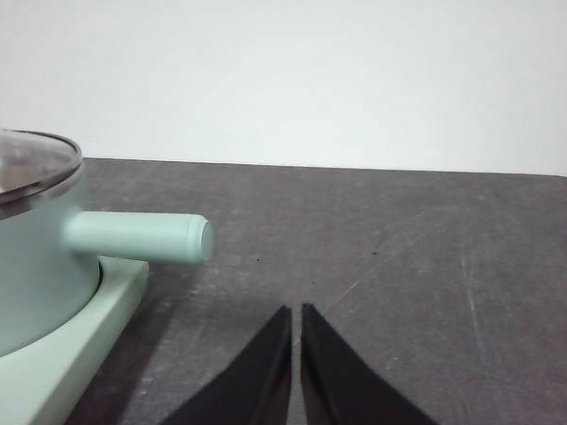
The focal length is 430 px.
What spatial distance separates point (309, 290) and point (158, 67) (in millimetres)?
466

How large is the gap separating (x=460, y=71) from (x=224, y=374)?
0.69m

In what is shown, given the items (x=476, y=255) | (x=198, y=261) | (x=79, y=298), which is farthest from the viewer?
(x=476, y=255)

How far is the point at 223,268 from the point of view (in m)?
0.44

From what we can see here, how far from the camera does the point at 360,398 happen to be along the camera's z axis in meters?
0.07

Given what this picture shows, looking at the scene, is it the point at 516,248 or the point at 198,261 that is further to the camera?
the point at 516,248

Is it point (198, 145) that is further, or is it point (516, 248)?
point (198, 145)

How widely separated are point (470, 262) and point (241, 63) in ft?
1.46

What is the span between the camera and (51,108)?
720 mm

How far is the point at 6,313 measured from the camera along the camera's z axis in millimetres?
240

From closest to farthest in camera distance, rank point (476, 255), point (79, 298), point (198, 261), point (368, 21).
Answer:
point (198, 261) < point (79, 298) < point (476, 255) < point (368, 21)

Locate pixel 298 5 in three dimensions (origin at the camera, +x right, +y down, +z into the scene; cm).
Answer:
(2.3, -30.4, 63.4)

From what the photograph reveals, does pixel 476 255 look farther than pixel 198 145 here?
No

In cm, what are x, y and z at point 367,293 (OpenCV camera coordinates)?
(7.9, 7.6, 40.1)

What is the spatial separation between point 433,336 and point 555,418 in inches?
3.82

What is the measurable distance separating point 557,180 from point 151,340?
67.5 centimetres

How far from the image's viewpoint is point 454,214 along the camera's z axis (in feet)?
1.85

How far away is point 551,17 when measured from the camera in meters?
0.62

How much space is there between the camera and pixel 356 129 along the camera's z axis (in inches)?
27.74

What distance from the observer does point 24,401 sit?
21.7 centimetres

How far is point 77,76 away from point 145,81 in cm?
10.8

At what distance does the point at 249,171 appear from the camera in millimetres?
708

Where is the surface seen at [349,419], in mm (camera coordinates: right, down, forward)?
(11, 33, 69)
